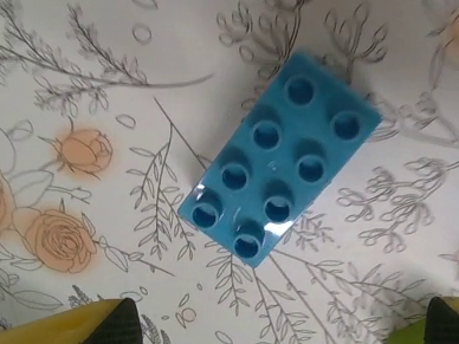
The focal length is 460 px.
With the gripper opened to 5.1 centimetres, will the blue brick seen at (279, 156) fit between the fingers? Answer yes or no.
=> Yes
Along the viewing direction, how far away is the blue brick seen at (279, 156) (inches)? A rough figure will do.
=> 5
